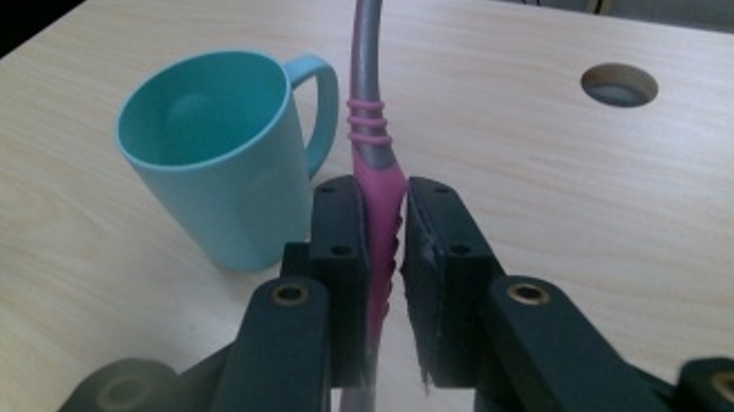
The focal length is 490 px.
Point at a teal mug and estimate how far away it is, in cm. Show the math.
Location: (220, 110)
Edges: (218, 264), (231, 49)
Apparent size = sqrt((231 - 218)^2 + (264 - 49)^2) = 215 px
True size ≈ 11.9 cm
Distance from the camera = focal length * true size / apparent size = 490 * 11.9 / 215 = 27.1 cm
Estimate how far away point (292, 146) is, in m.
0.24
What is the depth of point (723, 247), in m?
0.26
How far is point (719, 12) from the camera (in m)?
1.35
